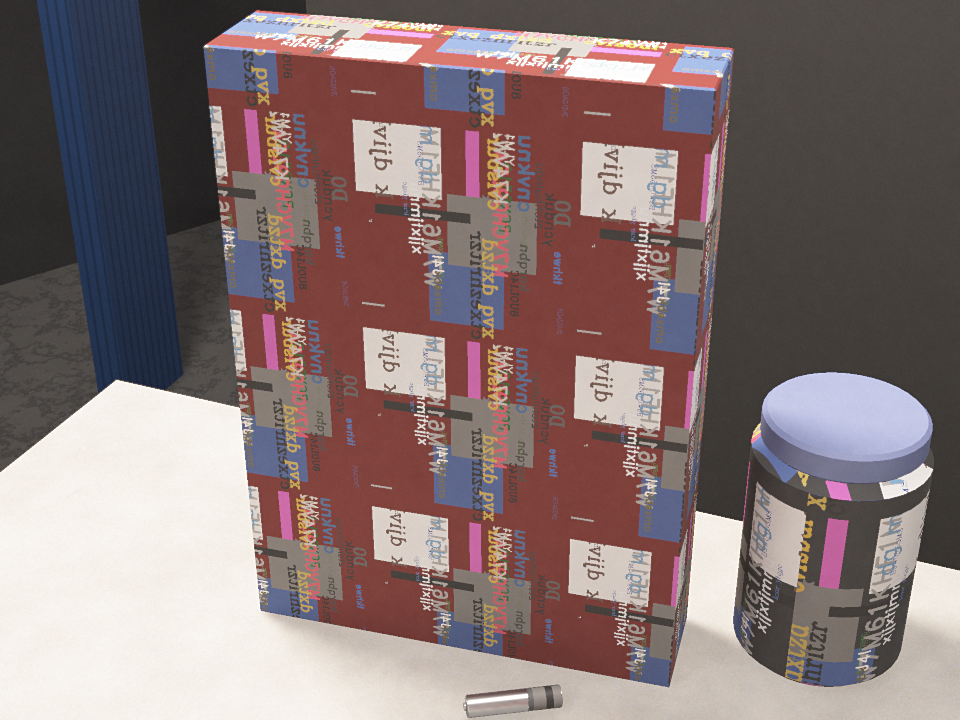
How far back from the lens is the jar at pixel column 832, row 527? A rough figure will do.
628 mm from the camera.

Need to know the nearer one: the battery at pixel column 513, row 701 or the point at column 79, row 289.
The battery at pixel column 513, row 701, it seems.

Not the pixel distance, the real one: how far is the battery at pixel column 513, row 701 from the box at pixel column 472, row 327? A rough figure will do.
roughly 176 mm

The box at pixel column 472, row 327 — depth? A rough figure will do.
613 mm.

